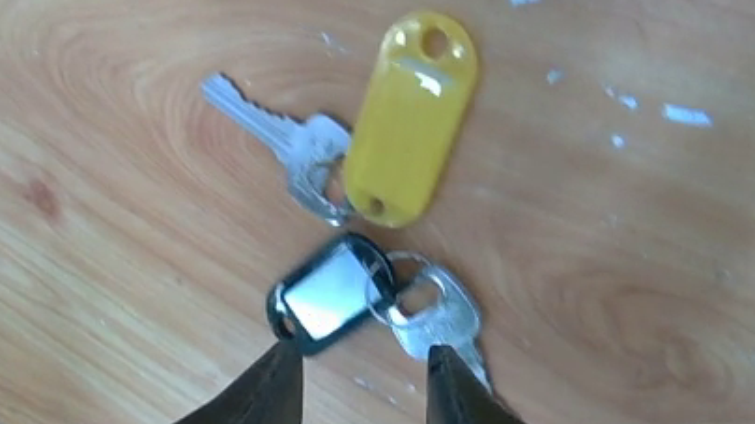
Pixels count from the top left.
Query: Please work out how wide the black-tagged key seen at (327, 296) is. (in mm) Just the number.
Result: 21
Query: Please estimate how far the yellow-tagged key seen at (427, 66) lies from the black-tagged key seen at (327, 296). (in mm) Just the number.
Result: 62
Query: The yellow-tagged key seen at (427, 66) length? (in mm) Just the number.
Result: 48
Query: From where this photo was taken, how far away is the yellow-tagged key seen at (427, 66)? (in mm) Just the number.
Result: 153
